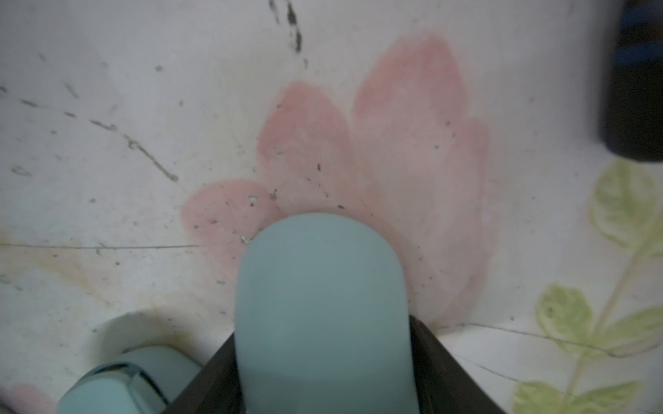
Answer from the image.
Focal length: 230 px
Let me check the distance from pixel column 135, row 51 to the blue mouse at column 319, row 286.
82 millimeters.
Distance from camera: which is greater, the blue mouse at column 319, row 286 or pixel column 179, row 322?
Pixel column 179, row 322.
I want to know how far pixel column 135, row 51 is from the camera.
65 millimeters.
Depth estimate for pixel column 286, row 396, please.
65 millimeters.
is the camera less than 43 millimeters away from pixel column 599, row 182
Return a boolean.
False
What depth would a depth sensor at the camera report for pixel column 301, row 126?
71 millimeters.
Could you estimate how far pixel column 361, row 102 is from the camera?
68 millimeters.
